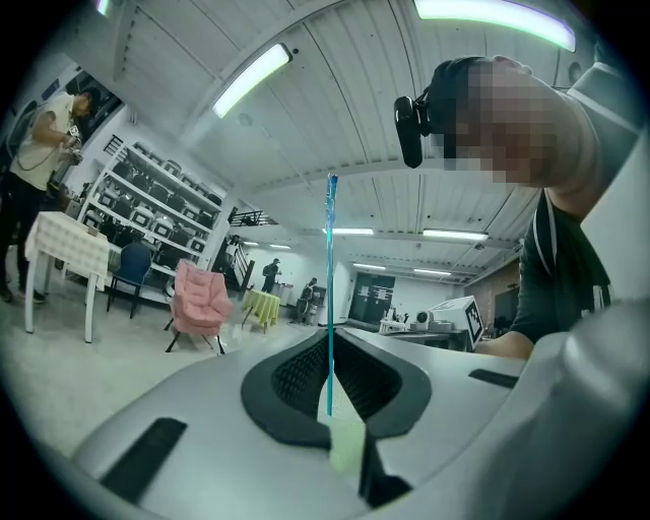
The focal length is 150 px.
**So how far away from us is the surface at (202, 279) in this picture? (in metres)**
1.60 m

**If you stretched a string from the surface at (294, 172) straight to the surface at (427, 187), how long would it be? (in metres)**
2.25 m

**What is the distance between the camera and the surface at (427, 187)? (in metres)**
2.02 m

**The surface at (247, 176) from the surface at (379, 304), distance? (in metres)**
5.64 m

